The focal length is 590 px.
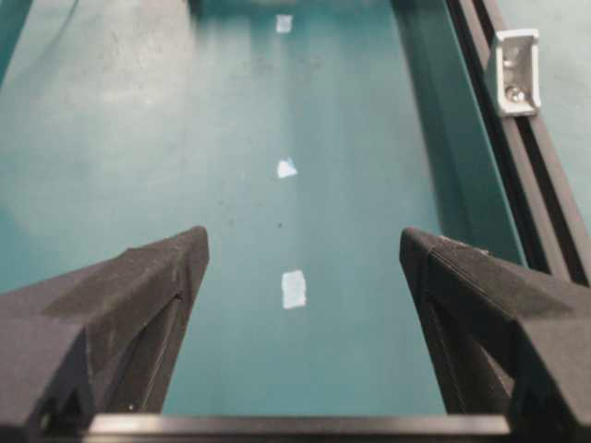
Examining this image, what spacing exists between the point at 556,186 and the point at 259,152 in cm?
14.6

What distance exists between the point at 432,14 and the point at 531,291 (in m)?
0.308

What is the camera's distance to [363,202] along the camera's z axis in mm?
289

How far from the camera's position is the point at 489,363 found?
12.8cm

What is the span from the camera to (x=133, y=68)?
360mm

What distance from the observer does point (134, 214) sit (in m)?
0.293

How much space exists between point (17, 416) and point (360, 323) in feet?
0.622

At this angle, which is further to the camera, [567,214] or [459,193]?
[459,193]

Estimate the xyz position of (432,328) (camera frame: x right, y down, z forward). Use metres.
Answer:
(0.034, 0.026, 0.138)

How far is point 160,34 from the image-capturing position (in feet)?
1.241

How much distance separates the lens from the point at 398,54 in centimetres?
35.2

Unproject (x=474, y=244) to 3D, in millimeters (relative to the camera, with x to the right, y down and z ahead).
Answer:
(87, 12, 271)

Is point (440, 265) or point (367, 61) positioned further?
point (367, 61)

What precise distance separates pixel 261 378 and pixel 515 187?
135 mm

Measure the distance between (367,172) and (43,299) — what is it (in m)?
0.214

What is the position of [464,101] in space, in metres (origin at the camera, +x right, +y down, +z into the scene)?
(0.099, -0.064, 0.325)

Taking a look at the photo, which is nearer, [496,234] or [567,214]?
[567,214]

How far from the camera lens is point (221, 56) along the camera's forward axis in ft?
1.185

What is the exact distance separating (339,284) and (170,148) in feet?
0.405

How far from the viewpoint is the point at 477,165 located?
0.298 metres

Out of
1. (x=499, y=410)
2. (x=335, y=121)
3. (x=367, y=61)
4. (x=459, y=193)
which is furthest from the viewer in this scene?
(x=367, y=61)

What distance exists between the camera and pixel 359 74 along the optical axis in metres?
0.344

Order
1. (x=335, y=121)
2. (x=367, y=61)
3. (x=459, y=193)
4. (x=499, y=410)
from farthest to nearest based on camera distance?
(x=367, y=61), (x=335, y=121), (x=459, y=193), (x=499, y=410)
